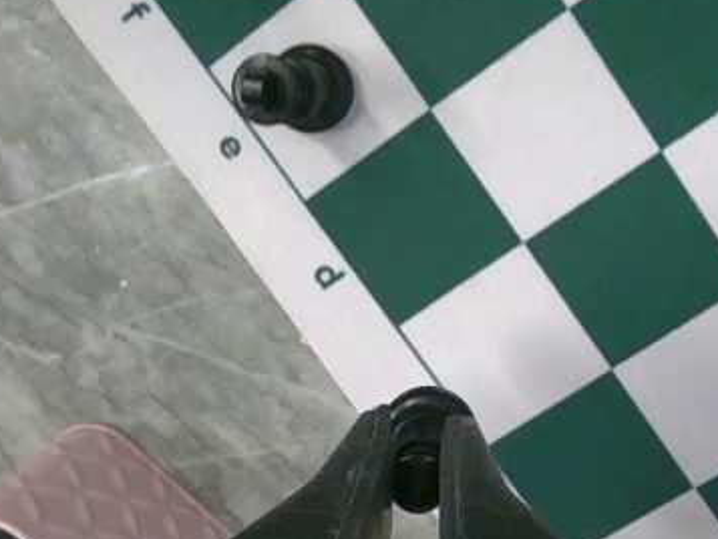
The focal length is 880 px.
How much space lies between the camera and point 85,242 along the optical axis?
0.225 meters

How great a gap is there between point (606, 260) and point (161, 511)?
0.411ft

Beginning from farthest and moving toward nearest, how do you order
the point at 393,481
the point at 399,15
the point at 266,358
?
the point at 266,358 > the point at 399,15 > the point at 393,481

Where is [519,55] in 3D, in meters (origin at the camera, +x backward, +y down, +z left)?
(-0.193, -0.047, -0.036)

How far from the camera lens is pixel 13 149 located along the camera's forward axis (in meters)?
0.223

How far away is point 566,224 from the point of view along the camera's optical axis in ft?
0.651

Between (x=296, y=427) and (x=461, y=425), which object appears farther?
(x=296, y=427)

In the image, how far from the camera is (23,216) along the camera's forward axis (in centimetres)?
22.7

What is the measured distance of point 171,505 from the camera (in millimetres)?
225

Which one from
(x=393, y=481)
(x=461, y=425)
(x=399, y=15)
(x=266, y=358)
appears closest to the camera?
(x=393, y=481)

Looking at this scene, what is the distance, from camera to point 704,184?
7.50 inches

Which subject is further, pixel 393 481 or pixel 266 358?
pixel 266 358

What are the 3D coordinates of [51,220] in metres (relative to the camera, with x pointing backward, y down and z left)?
(-0.225, -0.012, 0.075)

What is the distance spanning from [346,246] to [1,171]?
0.288 ft

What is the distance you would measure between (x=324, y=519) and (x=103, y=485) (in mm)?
135

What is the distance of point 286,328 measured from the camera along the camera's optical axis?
0.718 feet

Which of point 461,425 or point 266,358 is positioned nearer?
point 461,425

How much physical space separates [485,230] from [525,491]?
6.7 centimetres

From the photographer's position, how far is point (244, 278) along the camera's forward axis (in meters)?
0.218

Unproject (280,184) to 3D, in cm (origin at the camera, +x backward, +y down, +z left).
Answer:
(-21.0, -2.0, 1.8)

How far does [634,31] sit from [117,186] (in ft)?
0.414

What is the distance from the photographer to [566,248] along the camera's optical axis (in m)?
0.200

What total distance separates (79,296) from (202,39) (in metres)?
0.072
